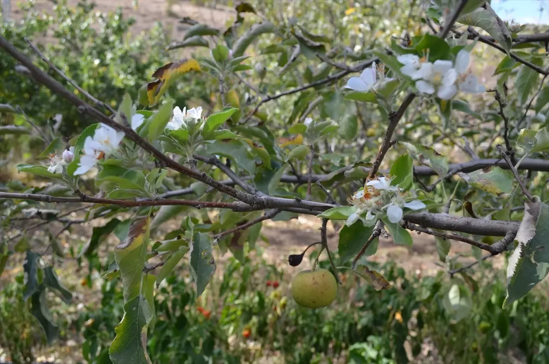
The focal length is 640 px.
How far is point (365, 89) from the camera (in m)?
0.492
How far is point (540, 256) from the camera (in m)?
0.476
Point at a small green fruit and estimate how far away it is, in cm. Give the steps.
Pixel: (314, 288)
Endpoints: (291, 290), (337, 286)
Apparent span = sqrt((337 - 291)^2 + (290 - 286)^2) = 46 px
Real span: about 5.0 cm
Depth = focal length * real span / apparent span = 640 * 5.0 / 46 = 69.6 cm
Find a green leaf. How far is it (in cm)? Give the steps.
Pixel: (132, 258)
Endpoints: (126, 301), (139, 219)
Apparent span = sqrt((139 - 126)^2 + (301 - 219)^2) = 83 px
Real span: about 7.2 cm
Depth = focal length * real span / apparent span = 640 * 7.2 / 83 = 55.5 cm
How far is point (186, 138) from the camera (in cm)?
52.7
